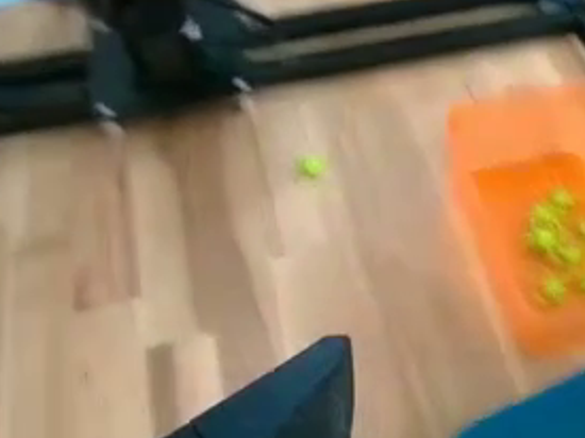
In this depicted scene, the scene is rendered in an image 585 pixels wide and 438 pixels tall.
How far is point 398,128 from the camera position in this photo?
57.0 cm

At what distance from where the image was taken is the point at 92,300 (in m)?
0.509

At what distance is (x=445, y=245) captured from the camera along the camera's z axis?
49.4 centimetres

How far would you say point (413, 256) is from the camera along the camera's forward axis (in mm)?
493

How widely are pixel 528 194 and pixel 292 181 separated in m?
0.183

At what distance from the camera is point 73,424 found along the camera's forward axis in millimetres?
454

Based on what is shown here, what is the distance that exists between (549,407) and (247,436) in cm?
33.8

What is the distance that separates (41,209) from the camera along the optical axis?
1.859 feet

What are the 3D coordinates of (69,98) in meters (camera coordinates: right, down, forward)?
(-0.171, -0.095, 0.609)

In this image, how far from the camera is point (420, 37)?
620 mm

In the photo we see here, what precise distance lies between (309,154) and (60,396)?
0.805ft

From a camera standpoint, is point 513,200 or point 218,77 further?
point 218,77

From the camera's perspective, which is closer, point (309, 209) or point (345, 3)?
point (309, 209)

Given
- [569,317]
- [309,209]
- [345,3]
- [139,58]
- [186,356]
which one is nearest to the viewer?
[569,317]

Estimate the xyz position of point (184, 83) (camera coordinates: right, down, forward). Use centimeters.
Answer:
(-8.3, -10.9, 60.1)

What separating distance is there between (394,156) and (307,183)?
2.87 inches

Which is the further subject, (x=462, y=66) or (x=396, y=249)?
(x=462, y=66)

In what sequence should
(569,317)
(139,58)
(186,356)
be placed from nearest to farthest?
(569,317)
(186,356)
(139,58)

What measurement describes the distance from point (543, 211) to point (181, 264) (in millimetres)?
265

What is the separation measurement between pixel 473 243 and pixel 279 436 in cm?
43.9

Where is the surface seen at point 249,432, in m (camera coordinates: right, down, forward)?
(-0.004, 0.022, 0.073)

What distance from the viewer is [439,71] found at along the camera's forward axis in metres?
0.607

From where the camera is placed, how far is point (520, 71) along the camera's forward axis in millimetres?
594
